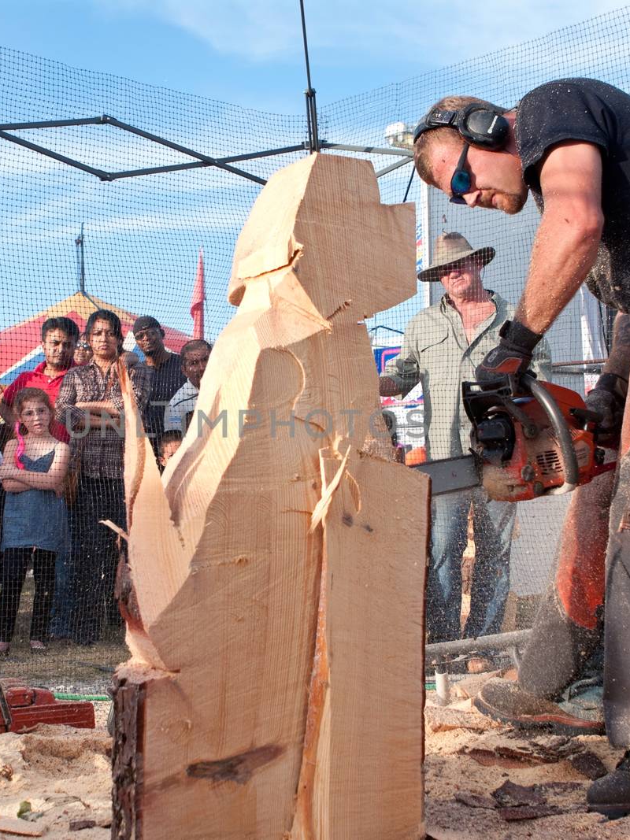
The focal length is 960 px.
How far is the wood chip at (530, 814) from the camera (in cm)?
202.0
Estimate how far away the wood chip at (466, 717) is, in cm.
280.1
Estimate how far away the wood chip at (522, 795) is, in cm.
214.6
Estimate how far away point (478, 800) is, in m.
2.113
